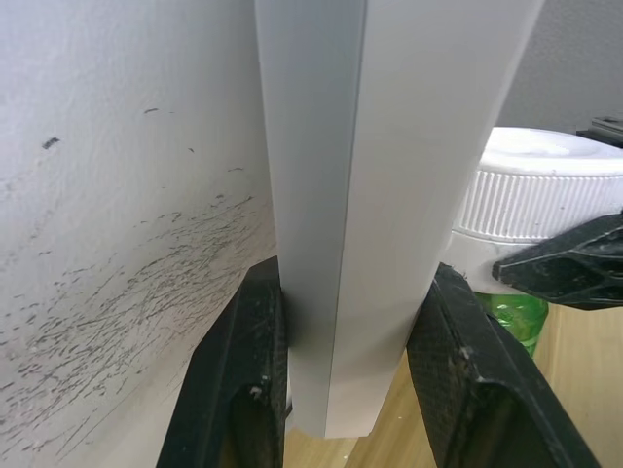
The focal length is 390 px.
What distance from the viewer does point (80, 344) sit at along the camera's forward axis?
0.095 metres

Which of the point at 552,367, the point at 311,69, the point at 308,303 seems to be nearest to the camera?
the point at 311,69

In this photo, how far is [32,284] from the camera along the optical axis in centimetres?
7.8

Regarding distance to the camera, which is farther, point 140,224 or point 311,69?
point 140,224

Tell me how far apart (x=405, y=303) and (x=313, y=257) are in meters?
0.020

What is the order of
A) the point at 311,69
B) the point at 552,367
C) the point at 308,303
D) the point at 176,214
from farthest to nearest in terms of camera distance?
the point at 552,367, the point at 176,214, the point at 308,303, the point at 311,69

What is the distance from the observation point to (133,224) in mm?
94

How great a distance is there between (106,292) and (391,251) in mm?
74

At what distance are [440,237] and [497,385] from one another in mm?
24

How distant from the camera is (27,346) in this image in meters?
0.083

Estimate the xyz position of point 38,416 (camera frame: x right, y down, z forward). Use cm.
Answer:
(-6.7, 4.5, 9.2)

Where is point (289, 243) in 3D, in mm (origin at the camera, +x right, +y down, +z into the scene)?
(-4, 2, 63)

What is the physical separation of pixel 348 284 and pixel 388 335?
19 millimetres

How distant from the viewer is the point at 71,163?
0.075 meters

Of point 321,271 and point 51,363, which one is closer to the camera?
point 321,271

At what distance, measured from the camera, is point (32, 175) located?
7.0 centimetres

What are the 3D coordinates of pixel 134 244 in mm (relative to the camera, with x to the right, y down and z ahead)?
(-45, 3, 96)

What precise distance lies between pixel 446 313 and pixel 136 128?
7.4cm

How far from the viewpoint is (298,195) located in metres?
0.058

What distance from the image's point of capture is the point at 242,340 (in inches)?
2.49

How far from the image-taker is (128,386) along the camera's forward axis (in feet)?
0.374

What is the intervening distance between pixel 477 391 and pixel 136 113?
84 millimetres
